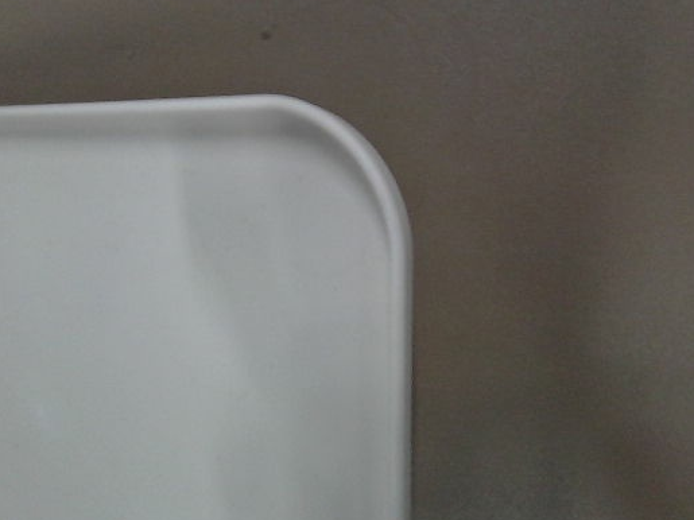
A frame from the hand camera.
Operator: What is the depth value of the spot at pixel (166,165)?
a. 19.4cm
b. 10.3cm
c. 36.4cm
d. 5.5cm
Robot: a.
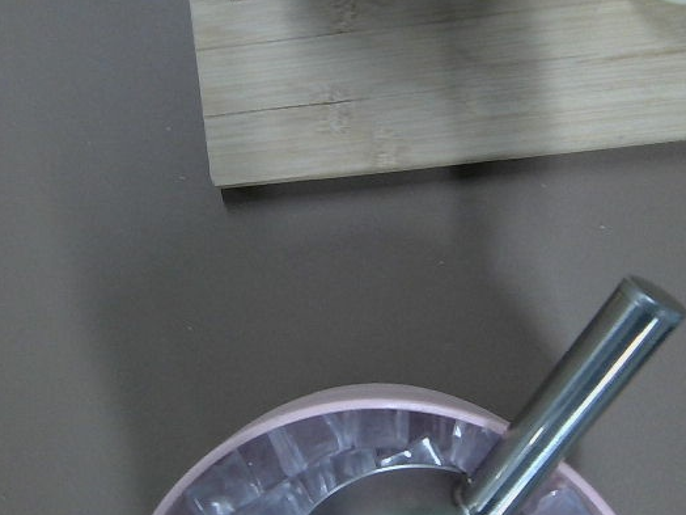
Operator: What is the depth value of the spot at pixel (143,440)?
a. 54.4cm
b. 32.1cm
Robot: b.
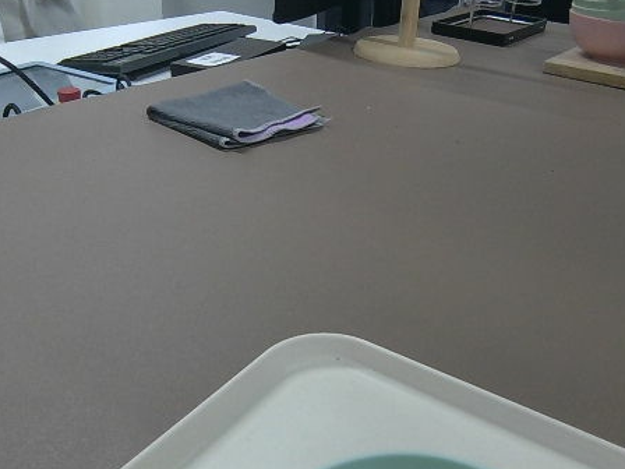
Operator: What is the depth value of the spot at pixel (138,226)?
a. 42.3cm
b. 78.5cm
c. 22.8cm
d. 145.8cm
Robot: a.
